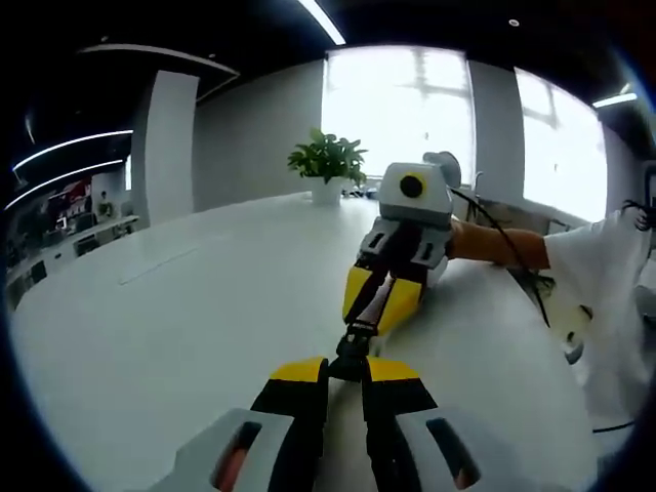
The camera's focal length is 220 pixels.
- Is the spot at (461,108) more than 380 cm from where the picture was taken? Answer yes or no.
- no
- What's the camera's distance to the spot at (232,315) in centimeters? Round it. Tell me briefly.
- 19 cm.
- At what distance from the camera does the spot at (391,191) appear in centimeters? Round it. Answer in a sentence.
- I'd estimate 20 cm.
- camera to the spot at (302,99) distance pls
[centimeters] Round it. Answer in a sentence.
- I'd say 211 cm.
